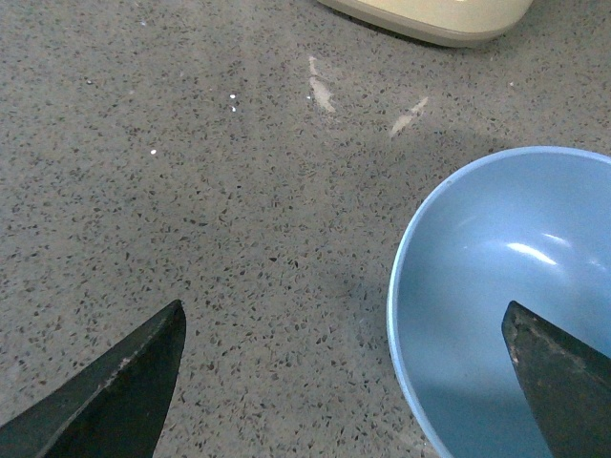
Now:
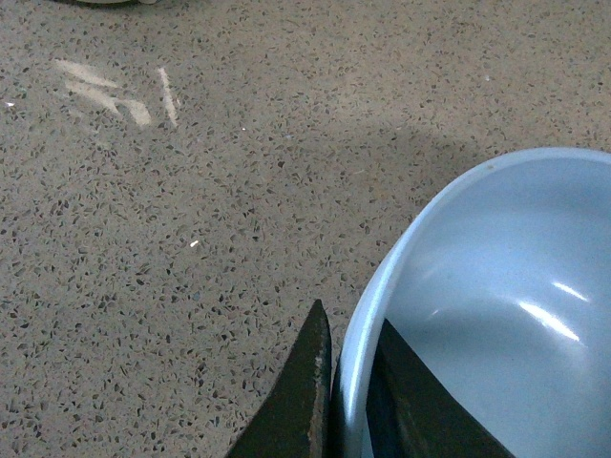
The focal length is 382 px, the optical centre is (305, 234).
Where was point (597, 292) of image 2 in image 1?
out of view
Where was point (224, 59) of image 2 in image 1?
[534, 102]
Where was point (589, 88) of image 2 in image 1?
out of view
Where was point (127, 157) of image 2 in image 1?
hidden
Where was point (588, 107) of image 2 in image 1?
out of view
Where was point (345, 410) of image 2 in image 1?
moved
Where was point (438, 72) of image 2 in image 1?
out of view
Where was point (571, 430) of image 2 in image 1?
out of view
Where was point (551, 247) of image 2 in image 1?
out of view
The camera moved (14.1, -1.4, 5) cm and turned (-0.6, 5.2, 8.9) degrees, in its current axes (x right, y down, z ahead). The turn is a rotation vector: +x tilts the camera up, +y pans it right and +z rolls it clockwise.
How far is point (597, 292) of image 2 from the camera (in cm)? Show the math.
Match in image 1: out of view, so can't triangulate
Estimated depth ≈ 12.6 cm
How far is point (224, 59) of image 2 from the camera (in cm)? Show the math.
Match in image 1: (534, 102)
Lens distortion: small
Without the rotation = (534, 102) rotated by (0.6, -5.2, -8.9) degrees = (468, 74)
Disparity in x = 468 - 224 = 244 px
Pixels from centre = 468 - 305 = 163 px
Depth = (focal length × move right - pixels from centre × move ahead) / disparity = (382 × 14.1 - 163 × 5) / 244 = (5386.2 - 815) / 244 = 4571.2 / 244 = 18.7 cm
